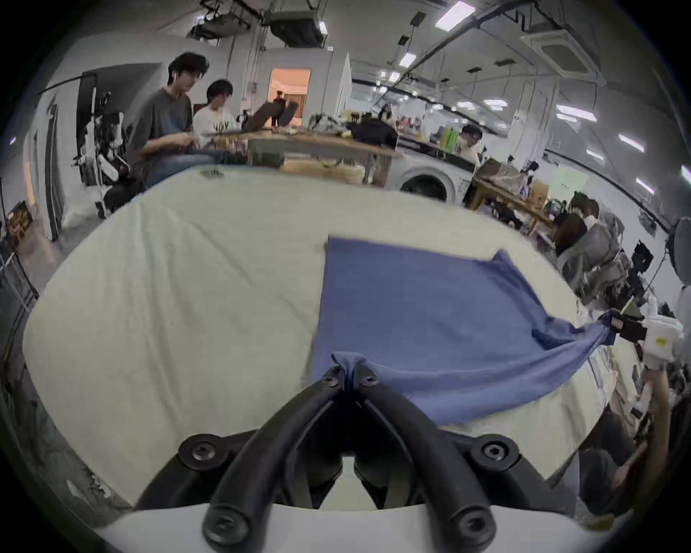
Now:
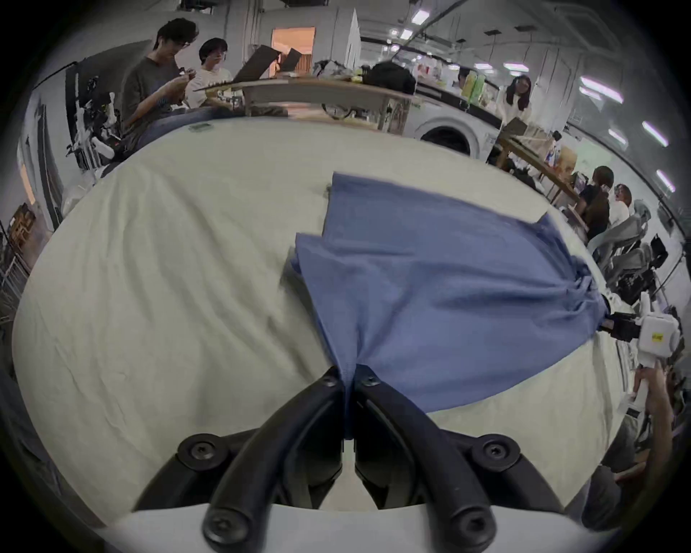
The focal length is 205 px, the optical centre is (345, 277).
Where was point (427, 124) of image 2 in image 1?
[408, 174]
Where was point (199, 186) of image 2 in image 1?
[226, 237]
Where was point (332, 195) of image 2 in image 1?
[329, 255]
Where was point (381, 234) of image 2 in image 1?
[362, 282]
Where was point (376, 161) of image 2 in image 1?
[361, 219]
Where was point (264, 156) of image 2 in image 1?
[273, 214]
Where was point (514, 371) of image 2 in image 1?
[459, 370]
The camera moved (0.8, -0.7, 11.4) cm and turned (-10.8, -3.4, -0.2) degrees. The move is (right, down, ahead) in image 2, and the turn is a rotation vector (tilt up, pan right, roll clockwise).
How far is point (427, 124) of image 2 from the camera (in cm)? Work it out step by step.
Match in image 1: (408, 174)
Lens distortion: too large to triangulate
Estimated depth ≈ 88.1 cm
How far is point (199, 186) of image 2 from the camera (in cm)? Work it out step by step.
Match in image 1: (226, 237)
Lens distortion: too large to triangulate
Estimated depth ≈ 25.7 cm
